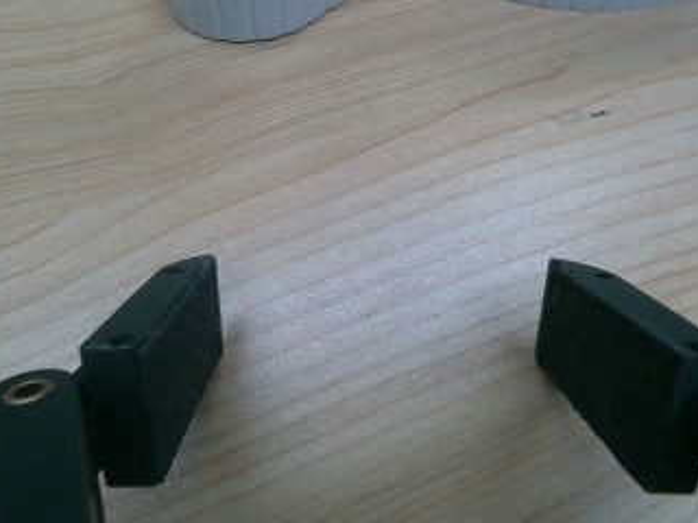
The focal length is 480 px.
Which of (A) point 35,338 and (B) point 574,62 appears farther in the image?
(B) point 574,62

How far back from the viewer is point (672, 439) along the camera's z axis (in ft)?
0.231

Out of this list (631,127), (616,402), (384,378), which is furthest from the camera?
(631,127)

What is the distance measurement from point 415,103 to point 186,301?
114 millimetres

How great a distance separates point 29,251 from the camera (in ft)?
0.418

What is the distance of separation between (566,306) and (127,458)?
0.082 meters

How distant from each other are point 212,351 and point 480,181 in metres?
0.090

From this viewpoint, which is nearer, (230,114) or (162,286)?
(162,286)

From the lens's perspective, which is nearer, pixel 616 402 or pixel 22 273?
pixel 616 402

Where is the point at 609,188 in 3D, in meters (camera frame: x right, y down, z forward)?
(0.076, -0.021, 0.140)

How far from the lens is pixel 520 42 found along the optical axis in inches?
7.20

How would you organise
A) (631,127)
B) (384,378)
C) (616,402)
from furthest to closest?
(631,127), (384,378), (616,402)

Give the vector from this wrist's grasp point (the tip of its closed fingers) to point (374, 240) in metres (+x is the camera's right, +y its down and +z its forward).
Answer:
(0.001, -0.013, 0.017)

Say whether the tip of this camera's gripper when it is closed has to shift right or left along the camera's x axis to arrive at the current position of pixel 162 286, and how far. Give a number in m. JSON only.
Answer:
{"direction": "left", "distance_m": 0.039}

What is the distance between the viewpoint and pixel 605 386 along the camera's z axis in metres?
0.082

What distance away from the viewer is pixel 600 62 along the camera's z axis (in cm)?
17.4

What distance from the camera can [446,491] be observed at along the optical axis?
0.097 metres

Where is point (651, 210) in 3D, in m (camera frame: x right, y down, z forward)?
(0.085, -0.014, 0.136)

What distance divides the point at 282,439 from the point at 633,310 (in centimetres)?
7.2

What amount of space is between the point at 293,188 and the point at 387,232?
0.032 meters

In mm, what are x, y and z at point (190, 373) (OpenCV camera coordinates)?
(-28, 20, 84)

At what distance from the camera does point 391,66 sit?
0.174 metres

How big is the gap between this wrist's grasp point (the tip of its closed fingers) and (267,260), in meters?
0.032

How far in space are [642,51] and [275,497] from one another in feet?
0.638

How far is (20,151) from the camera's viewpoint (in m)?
0.149

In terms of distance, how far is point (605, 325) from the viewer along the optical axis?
0.082m

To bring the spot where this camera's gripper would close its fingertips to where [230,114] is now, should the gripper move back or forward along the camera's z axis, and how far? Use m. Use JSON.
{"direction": "forward", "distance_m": 0.046}
